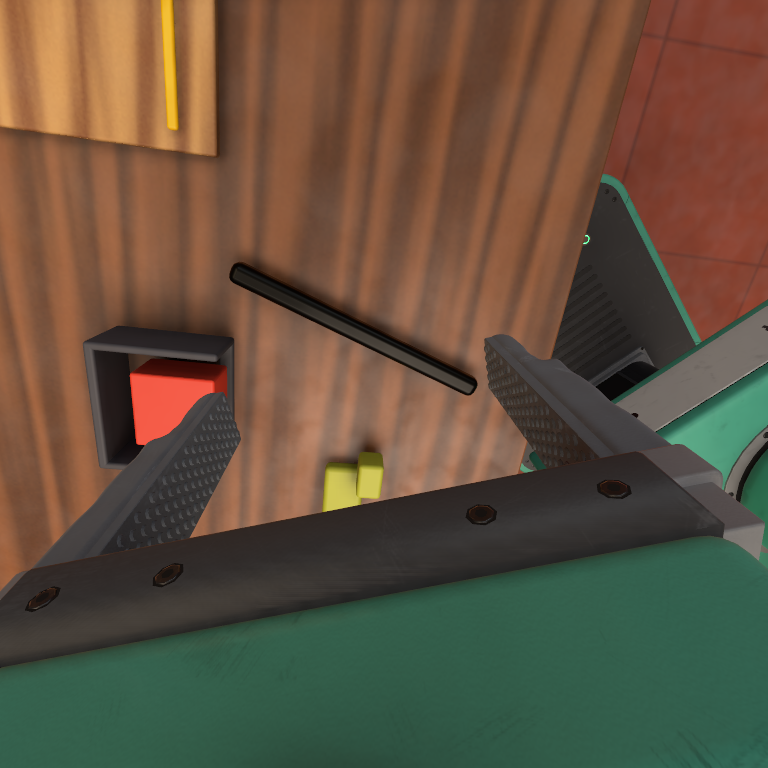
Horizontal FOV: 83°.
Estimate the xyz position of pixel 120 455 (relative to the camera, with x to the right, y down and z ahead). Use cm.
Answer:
(-17.5, 4.8, 28.7)

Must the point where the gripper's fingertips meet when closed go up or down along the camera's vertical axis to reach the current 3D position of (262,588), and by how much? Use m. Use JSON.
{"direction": "down", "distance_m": 0.027}

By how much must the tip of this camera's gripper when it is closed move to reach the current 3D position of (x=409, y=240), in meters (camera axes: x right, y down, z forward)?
(0.027, -0.094, 0.089)

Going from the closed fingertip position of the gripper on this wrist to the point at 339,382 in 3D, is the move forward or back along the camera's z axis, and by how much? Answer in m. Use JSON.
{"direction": "forward", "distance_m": 0.122}

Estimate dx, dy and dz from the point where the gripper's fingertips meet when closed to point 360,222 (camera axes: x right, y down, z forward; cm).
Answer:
(-0.4, -10.3, 8.3)

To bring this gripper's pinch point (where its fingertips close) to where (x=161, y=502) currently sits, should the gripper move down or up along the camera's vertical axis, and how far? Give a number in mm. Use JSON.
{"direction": "down", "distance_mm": 31}

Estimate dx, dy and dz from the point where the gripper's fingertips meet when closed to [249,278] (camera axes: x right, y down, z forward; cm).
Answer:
(-7.2, -6.7, 7.9)

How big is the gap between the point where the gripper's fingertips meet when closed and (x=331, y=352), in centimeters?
11.9

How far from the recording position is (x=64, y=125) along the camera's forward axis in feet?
0.77

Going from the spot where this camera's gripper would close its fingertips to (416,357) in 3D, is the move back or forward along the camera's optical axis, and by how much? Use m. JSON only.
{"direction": "forward", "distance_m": 0.104}

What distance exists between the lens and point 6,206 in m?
0.26

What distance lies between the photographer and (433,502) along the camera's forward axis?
72mm

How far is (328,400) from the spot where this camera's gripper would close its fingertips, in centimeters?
13.1

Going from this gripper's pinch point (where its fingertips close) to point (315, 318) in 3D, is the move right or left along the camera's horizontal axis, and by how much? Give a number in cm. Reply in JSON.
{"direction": "left", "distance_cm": 3.3}

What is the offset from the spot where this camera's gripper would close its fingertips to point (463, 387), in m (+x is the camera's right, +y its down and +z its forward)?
(0.066, 0.000, 0.113)

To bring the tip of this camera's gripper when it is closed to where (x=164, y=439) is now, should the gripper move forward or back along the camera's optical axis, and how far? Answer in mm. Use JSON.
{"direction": "back", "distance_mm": 41}

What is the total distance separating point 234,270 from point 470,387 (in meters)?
0.17

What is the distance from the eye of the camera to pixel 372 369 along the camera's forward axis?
0.30 meters
